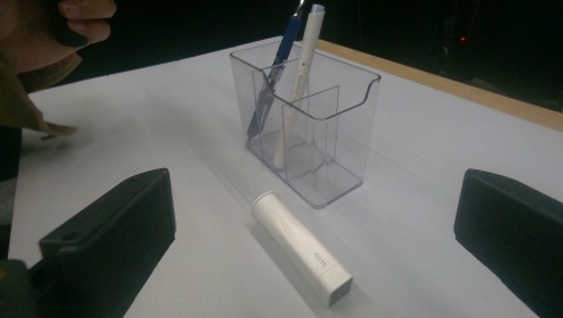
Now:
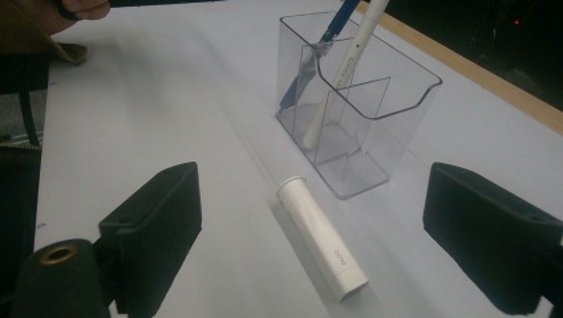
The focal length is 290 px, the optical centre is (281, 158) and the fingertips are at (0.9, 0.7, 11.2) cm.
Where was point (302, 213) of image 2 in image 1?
[277, 224]
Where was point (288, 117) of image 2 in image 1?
[257, 143]
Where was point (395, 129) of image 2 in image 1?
[355, 134]
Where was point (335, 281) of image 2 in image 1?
[318, 283]
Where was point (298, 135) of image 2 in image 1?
[268, 159]
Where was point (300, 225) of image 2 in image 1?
[277, 237]
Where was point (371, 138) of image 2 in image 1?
[334, 146]
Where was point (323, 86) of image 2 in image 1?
[278, 103]
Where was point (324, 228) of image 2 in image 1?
[301, 235]
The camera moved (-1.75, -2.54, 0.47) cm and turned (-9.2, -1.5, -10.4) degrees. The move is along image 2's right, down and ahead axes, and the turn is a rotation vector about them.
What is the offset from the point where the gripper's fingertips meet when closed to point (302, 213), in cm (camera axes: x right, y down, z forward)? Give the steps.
Same point in image 1: (277, 224)
Lens distortion: small
With the camera's turn undone = (277, 224) rotated by (9.2, 1.5, 10.4) degrees = (277, 176)
Disparity in y = 176 - 213 = -37 px
Pixels from centre = 176 - 158 = 18 px
Depth = (focal length * move down - pixels from centre * move ahead) / disparity = (290 * (-2.54) - 18 * 0.47) / (-37) = (-736.6 - 8.46) / (-37) = -745.06 / (-37) = 20.1 cm
Right of the camera = (x - centre x) * depth / focal length = (302 - 281) * 20.1 / 290 = 1.5 cm
Down from the camera = (y - centre y) * depth / focal length = (213 - 158) * 20.1 / 290 = 3.8 cm
From the fingertips = (right, down, depth) - fingertips = (1.5, 3.8, 20.1) - (0.9, 0.7, 11.2) = (0.6, 3.1, 8.9) cm
Would closing now pinch that exact spot? no
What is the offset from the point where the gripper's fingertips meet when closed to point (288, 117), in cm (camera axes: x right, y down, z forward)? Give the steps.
Same point in image 1: (257, 143)
Lens distortion: small
With the camera's turn undone = (257, 143) rotated by (9.2, 1.5, 10.4) degrees = (272, 92)
Disparity in y = 92 - 117 = -25 px
Pixels from centre = 92 - 158 = -66 px
Depth = (focal length * move down - pixels from centre * move ahead) / disparity = (290 * (-2.54) - (-66) * 0.47) / (-25) = (-736.6 - (-31.02)) / (-25) = -705.58 / (-25) = 28.2 cm
Right of the camera = (x - centre x) * depth / focal length = (288 - 281) * 28.2 / 290 = 0.7 cm
Down from the camera = (y - centre y) * depth / focal length = (117 - 158) * 28.2 / 290 = -4.0 cm
From the fingertips = (right, down, depth) - fingertips = (0.7, -4.0, 28.2) - (0.9, 0.7, 11.2) = (-0.2, -4.7, 17.0) cm
Would closing now pinch that exact spot? no
